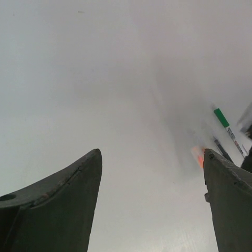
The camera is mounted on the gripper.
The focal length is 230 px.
[request] Distance, please: fingertips to the green-marked pen seen at <221, 118>. No need to be exact. Don't use digits.
[reply] thirty-three centimetres
